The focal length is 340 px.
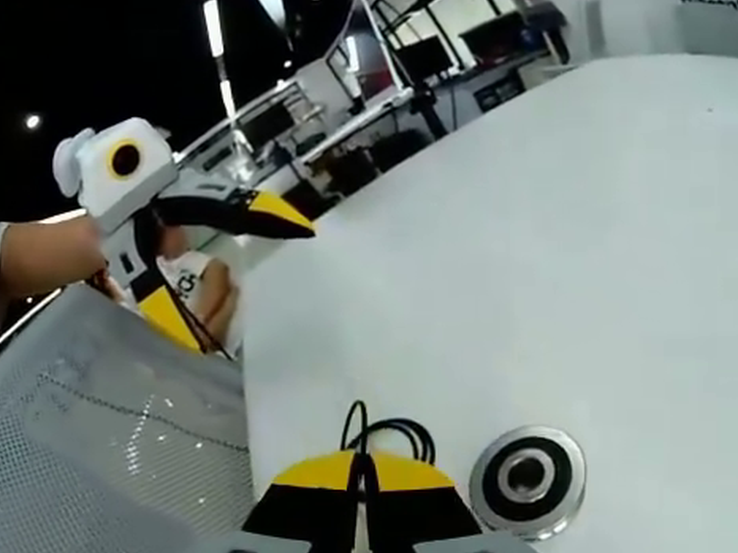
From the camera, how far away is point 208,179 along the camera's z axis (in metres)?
0.223

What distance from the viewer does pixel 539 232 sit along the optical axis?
219 millimetres

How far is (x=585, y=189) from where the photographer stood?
22.7 cm

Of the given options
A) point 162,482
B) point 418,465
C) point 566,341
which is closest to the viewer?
point 418,465

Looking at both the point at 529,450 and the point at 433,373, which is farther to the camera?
the point at 433,373

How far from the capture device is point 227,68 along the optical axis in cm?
314.6

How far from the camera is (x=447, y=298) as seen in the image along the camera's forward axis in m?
0.217

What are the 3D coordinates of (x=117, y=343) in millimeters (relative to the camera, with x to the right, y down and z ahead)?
(-221, 58, 229)

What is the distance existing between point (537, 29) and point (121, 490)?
2.416m

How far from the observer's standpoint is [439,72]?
2052 mm

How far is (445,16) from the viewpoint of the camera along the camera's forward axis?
2.581 meters

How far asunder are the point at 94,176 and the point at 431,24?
12.572 ft

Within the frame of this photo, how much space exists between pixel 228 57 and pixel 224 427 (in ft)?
13.507

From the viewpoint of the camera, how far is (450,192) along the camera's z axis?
1.169 feet

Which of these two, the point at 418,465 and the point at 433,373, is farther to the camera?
the point at 433,373

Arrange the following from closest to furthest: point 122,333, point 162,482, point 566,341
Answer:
point 566,341 → point 162,482 → point 122,333

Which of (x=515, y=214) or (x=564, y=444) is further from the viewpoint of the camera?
(x=515, y=214)

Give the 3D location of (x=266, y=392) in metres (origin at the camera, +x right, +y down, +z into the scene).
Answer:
(-0.078, 0.089, 0.237)

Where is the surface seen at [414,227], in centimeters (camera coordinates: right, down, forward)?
(4.6, -5.0, 33.3)

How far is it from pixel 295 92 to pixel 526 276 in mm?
4418

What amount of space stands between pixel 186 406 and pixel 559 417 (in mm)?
269

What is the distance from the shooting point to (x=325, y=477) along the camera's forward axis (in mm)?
78

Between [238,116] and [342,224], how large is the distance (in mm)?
4173
